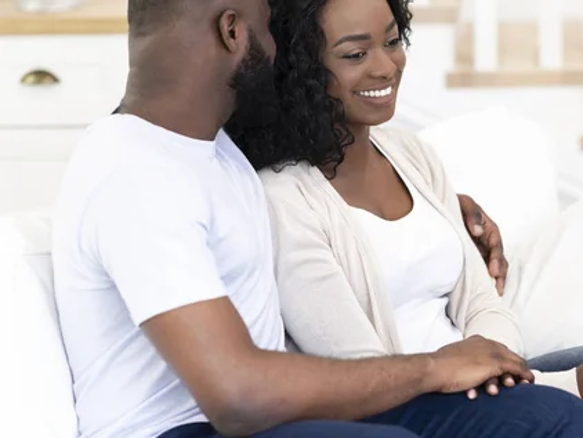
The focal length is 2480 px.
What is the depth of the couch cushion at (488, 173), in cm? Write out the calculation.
Edges: (434, 123), (522, 255)
Actual size ≈ 28.3 cm
Size in the image = √((522 - 434)² + (255 - 123)²) = 159 px
Depth = focal length · actual size / size in the image = 2480 · 28.3 / 159 = 441.4 cm
